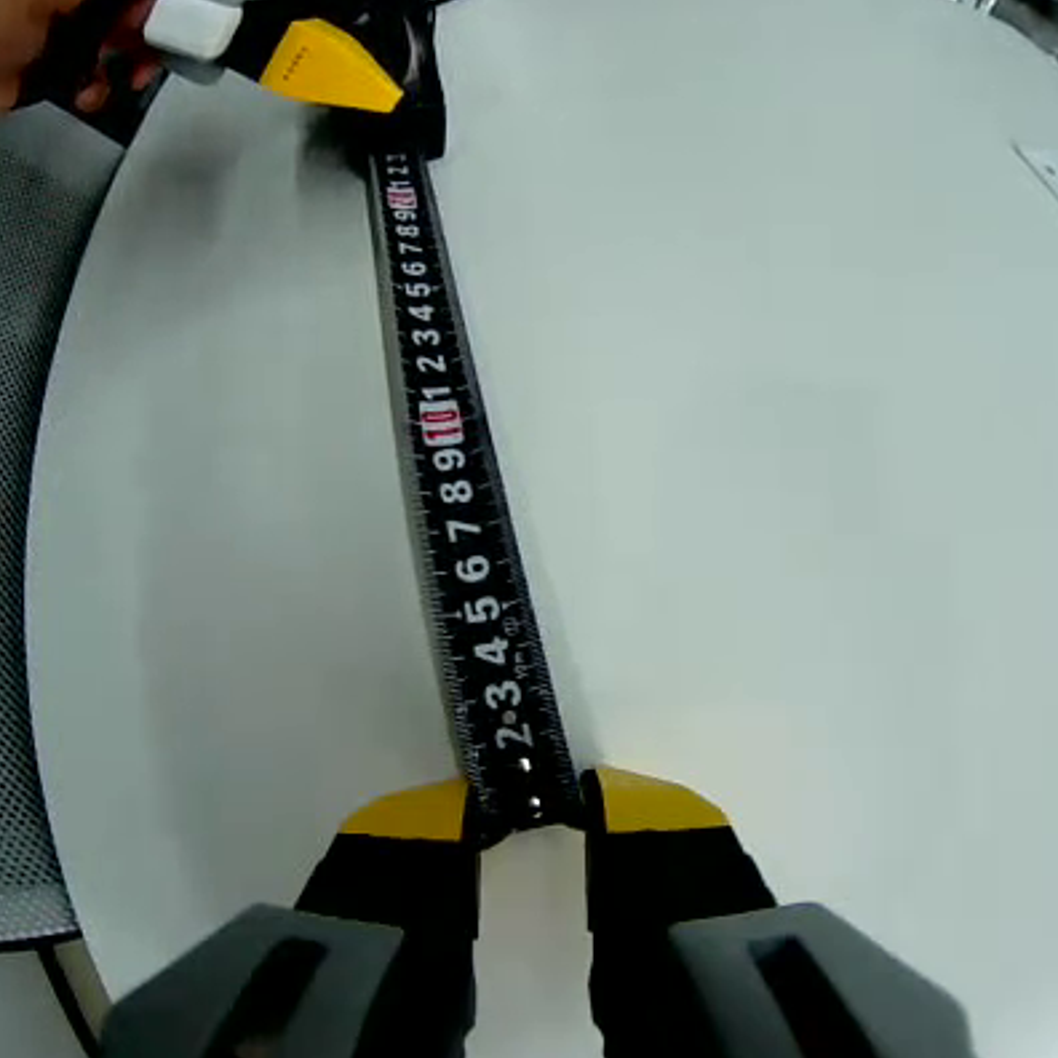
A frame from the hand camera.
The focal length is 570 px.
I want to know how far the black tape measure @ (503, 706) is from the camera.
11.7 centimeters
Let's figure out how wide the black tape measure @ (503, 706) is.
2.4 centimeters
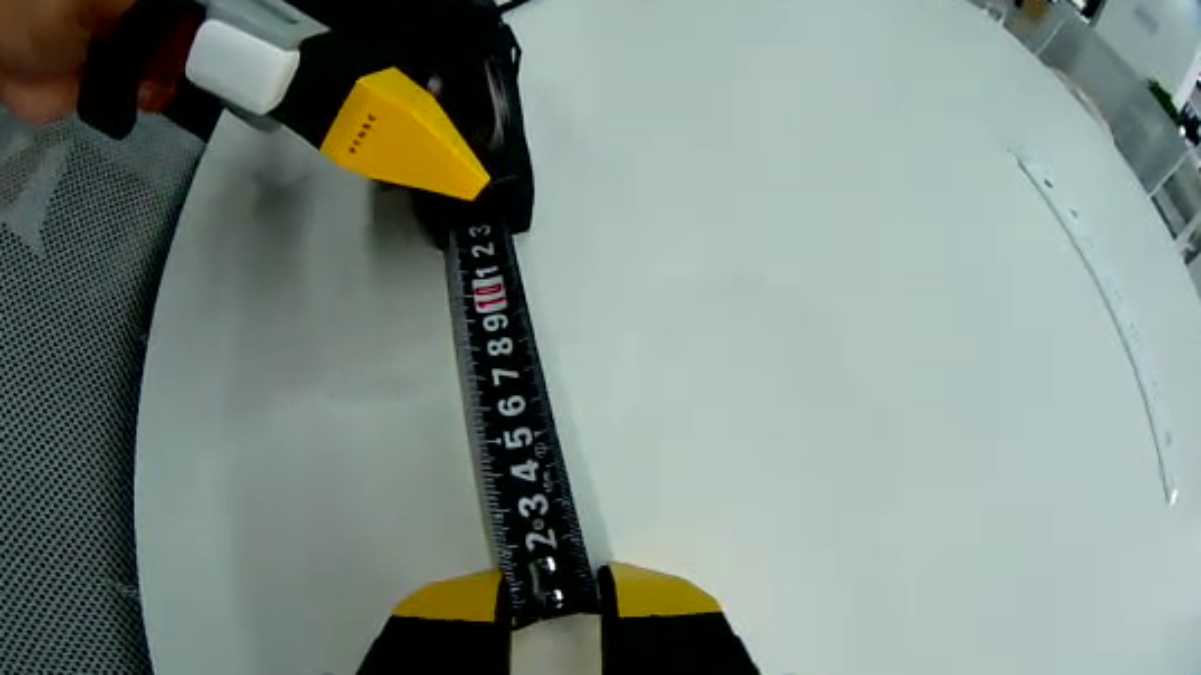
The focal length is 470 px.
I want to know how far the tape measure @ (524, 488) is from the camera.
12.2 centimeters
Let's figure out how wide the tape measure @ (524, 488) is.
2.3 centimeters
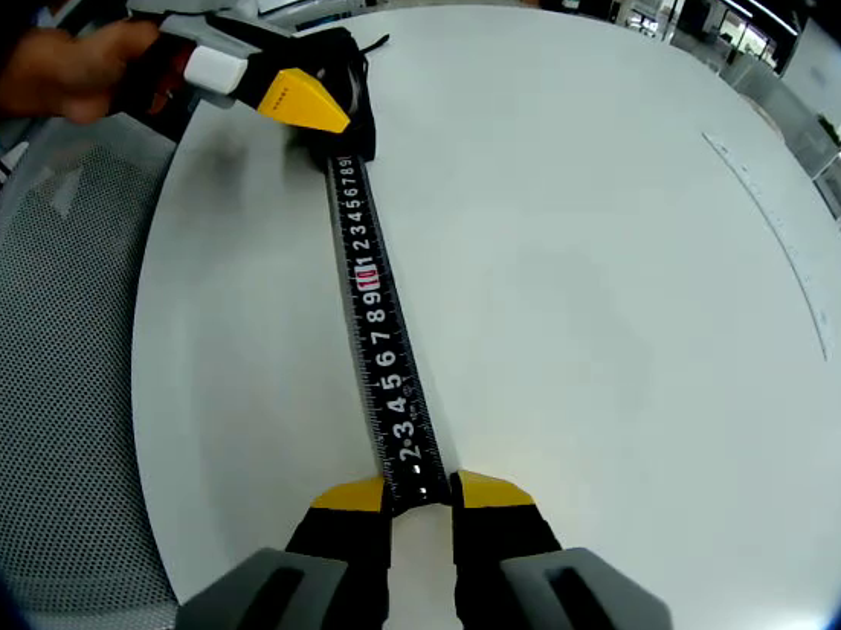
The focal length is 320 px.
I want to know how far the black tape measure @ (391, 388) is from the camera.
12.5 centimeters
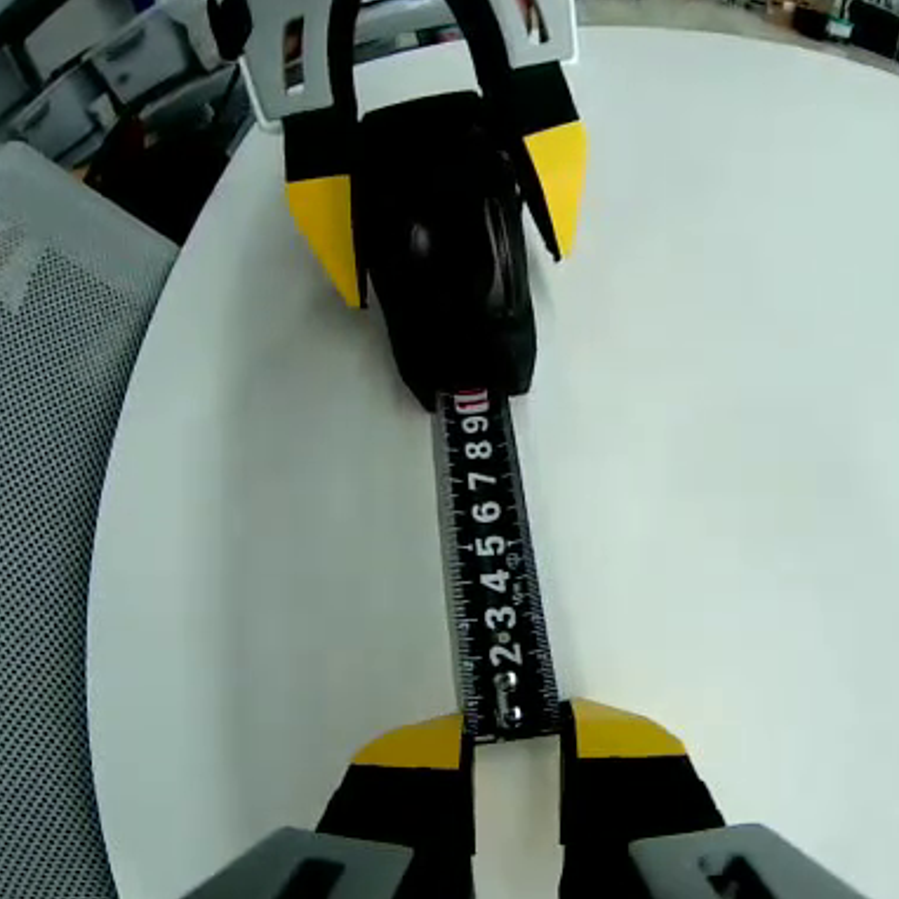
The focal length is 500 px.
I want to know how far the tape measure @ (502, 655) is from the camera.
11.8 centimeters
